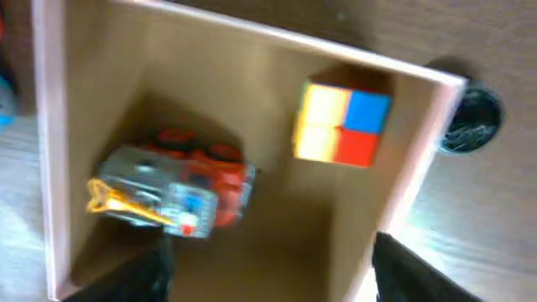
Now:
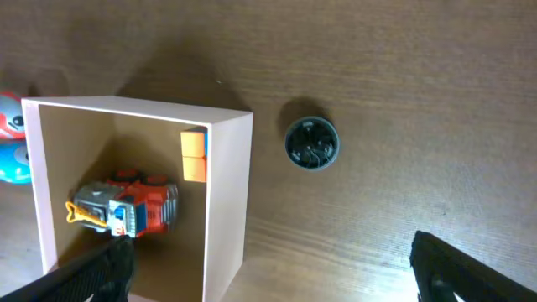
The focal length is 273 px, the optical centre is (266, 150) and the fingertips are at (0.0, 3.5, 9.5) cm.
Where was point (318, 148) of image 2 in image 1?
[474, 129]
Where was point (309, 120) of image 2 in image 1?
[475, 90]
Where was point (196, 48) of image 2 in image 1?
out of view
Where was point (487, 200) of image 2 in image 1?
out of view
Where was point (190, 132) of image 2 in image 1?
[329, 86]
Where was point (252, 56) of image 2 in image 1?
out of view
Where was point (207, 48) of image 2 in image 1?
out of view
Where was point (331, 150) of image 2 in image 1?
[488, 132]
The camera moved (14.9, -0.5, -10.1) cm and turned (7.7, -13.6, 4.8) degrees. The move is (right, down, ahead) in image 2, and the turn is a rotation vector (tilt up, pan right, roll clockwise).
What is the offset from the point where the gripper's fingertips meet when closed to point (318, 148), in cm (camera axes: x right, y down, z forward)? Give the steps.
Match in image 1: (474, 129)
Lens distortion: small
Corrected for the turn = (474, 129) rotated by (-7.7, 13.6, -4.8) degrees = (598, 140)
Shift in x = 598 - 318 = 280 px
Pixels from centre = 598 - 266 = 332 px
Depth = (focal length * move right - pixels from centre * move ahead) / shift = (273 * 14.9 - 332 * (-10.1)) / 280 = (4067.7 - (-3353.2)) / 280 = 7420.9 / 280 = 26.5 cm
Right of the camera = (x - centre x) * depth / focal length = (318 - 266) * 26.5 / 273 = 5.0 cm
Down from the camera = (y - centre y) * depth / focal length = (148 - 150) * 26.5 / 273 = -0.2 cm
From the fingertips = (right, down, depth) - fingertips = (5.0, -0.2, 26.5) - (0.0, 3.5, 9.5) = (5.0, -3.7, 17.0) cm
Between the fingers? no
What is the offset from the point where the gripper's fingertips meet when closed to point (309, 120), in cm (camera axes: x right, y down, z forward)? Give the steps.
Match in image 1: (475, 90)
Lens distortion: small
Corrected for the turn = (475, 90) rotated by (-7.7, 13.6, -4.8) degrees = (588, 93)
Shift in x = 588 - 309 = 279 px
Pixels from centre = 588 - 266 = 322 px
Depth = (focal length * move right - pixels from centre * move ahead) / shift = (273 * 14.9 - 322 * (-10.1)) / 279 = (4067.7 - (-3252.2)) / 279 = 7319.9 / 279 = 26.2 cm
Right of the camera = (x - centre x) * depth / focal length = (309 - 266) * 26.2 / 273 = 4.1 cm
Down from the camera = (y - centre y) * depth / focal length = (120 - 150) * 26.2 / 273 = -2.9 cm
From the fingertips = (right, down, depth) - fingertips = (4.1, -2.9, 26.2) - (0.0, 3.5, 9.5) = (4.1, -6.4, 16.7) cm
Between the fingers? no
